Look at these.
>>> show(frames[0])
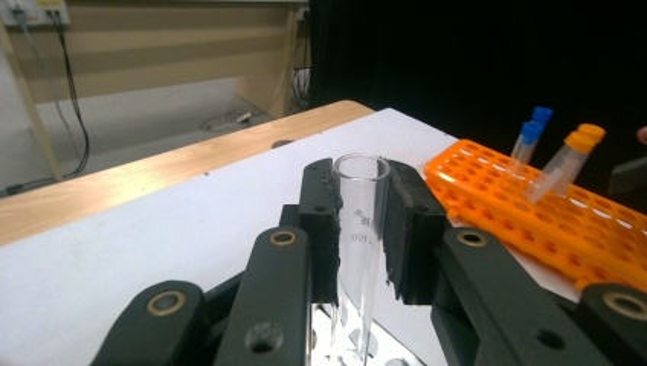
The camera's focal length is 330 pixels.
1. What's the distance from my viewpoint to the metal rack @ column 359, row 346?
10.4 cm
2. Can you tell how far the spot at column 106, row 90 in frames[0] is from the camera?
130.8 cm
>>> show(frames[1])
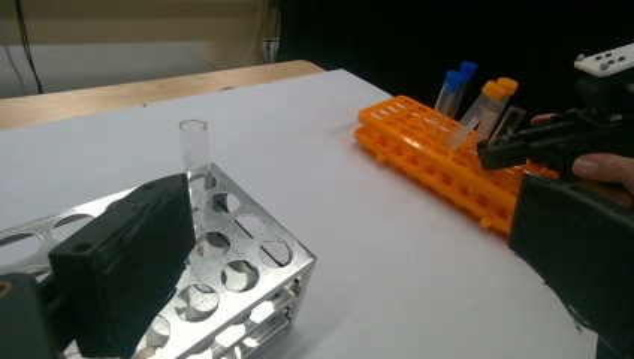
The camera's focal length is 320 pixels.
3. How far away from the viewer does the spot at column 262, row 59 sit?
185.6 cm
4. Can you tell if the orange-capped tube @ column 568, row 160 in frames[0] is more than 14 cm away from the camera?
yes
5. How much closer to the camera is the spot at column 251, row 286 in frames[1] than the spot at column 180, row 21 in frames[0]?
120.2 cm
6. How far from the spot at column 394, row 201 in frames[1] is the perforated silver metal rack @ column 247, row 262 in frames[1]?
22.5 cm
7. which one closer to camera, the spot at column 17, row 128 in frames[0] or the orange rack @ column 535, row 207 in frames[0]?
the orange rack @ column 535, row 207 in frames[0]
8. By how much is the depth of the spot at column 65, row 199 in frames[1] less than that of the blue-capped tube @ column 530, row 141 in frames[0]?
7.0 cm
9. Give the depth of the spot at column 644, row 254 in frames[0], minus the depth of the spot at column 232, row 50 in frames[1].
-160.2 cm
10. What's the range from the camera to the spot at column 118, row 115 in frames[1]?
36.3 cm
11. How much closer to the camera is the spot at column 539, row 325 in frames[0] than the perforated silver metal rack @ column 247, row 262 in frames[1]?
11.5 cm
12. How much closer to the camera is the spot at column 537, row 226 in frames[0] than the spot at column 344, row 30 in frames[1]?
107.0 cm
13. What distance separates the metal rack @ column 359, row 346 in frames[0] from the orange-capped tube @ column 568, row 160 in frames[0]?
32.1 cm
